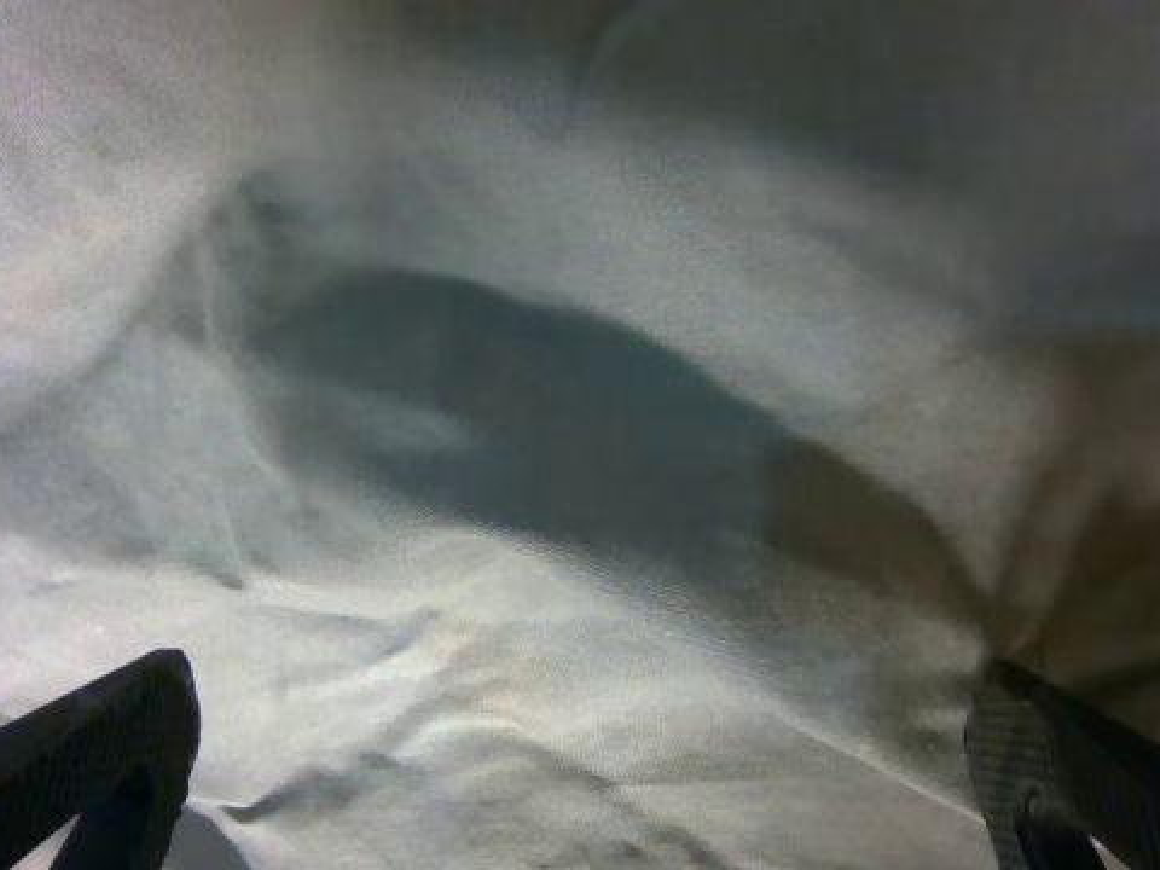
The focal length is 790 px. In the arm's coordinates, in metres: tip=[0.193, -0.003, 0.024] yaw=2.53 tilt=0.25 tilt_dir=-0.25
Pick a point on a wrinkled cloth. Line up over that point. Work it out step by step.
Wrinkled cloth: pixel (593, 373)
Spot straight below the gripper: (627, 570)
Offset right in the image ≈ -0.008 m
Offset up in the image ≈ 0.027 m
Image right, in the arm's axes = (cos(yaw), sin(yaw)) = (cos(2.53), sin(2.53)) = (-0.819, 0.574)
Image up, in the arm's axes = (-sin(yaw), cos(yaw)) = (-0.574, -0.819)
Move = offset right × image right + offset up × image up = -0.008 × (-0.819, 0.574) + 0.027 × (-0.574, -0.819) = (-0.009, -0.027) m
New position = tip + move = (0.193, -0.003) + (-0.009, -0.027) = (0.184, -0.030) m
Length of the move = √((-0.009)² + (-0.027)²) = 0.028 m
Already lined up (within 0.02 m)? 0.028 ≥ 0.02, so no
